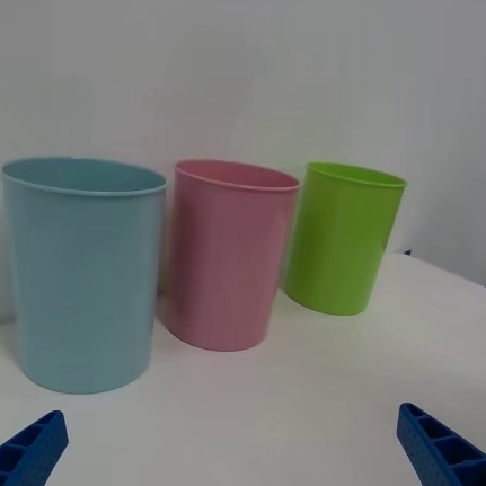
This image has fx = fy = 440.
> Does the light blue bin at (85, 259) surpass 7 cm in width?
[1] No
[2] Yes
[2] Yes
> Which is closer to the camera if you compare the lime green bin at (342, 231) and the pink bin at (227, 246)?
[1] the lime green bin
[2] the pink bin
[2] the pink bin
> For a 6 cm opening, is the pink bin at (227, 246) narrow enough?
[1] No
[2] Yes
[1] No
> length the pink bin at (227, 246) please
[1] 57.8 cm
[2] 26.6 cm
[2] 26.6 cm
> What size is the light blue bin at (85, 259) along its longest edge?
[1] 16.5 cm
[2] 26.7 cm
[2] 26.7 cm
